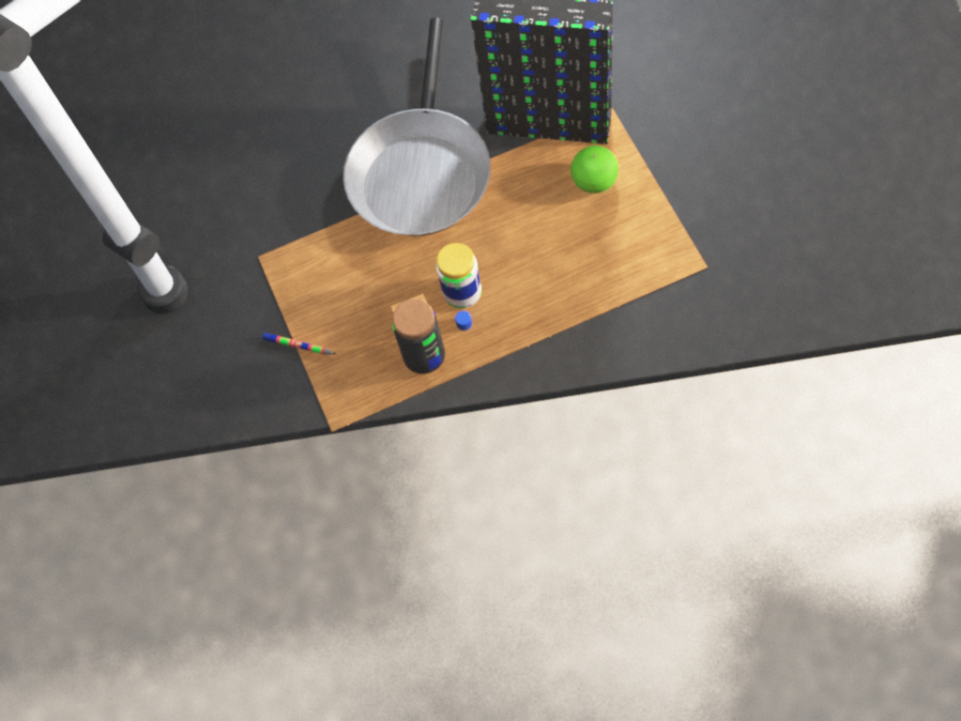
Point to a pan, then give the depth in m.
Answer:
(418, 163), 2.183 m

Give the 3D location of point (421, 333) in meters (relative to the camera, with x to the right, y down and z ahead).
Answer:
(-0.085, -0.039, 1.906)

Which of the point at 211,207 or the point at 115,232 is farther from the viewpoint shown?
the point at 211,207

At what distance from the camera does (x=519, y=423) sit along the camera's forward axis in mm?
2938

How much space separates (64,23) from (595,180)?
103.3 centimetres

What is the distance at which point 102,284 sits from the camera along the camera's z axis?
2145mm

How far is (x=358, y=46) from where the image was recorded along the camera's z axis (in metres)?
2.303

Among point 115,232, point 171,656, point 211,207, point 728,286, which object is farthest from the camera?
point 171,656

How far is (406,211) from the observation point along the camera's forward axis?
214.7 cm

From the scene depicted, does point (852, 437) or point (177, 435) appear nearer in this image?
point (177, 435)

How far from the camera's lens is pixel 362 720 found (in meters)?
2.696

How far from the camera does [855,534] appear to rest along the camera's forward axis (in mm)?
2770

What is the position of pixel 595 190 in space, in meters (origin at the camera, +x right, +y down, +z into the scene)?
(0.183, -0.271, 2.097)

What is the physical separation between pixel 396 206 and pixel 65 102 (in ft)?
2.103

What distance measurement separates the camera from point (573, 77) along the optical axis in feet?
6.632

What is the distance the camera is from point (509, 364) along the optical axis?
2025 mm

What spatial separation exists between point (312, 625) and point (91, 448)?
2.971ft

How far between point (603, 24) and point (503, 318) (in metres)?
0.468
